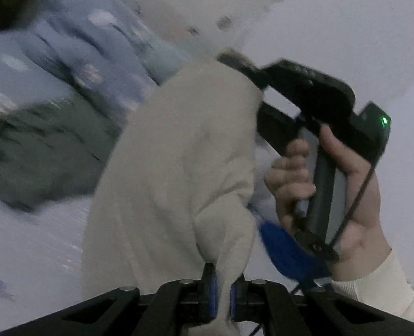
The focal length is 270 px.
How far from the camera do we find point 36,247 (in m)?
0.316

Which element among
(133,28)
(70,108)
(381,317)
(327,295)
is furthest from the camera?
(133,28)

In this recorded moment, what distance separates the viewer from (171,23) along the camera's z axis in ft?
4.025

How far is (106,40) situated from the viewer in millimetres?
758

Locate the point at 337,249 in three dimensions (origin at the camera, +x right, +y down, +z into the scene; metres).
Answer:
(0.108, 0.065, 0.197)

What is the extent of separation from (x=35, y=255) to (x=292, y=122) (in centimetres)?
36.1

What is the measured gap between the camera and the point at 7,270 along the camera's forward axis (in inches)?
9.87

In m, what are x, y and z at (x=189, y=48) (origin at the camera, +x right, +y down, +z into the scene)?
(-0.091, -0.623, 1.300)

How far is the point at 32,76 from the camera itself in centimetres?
64.4

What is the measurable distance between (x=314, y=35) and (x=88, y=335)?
1668 millimetres

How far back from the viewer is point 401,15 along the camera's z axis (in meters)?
1.300

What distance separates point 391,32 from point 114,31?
67.43 inches

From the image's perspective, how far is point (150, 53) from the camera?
853mm

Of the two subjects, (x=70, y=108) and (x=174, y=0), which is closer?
(x=70, y=108)

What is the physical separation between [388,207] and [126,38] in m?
1.501

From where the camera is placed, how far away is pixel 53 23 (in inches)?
28.36

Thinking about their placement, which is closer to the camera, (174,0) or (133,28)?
(133,28)
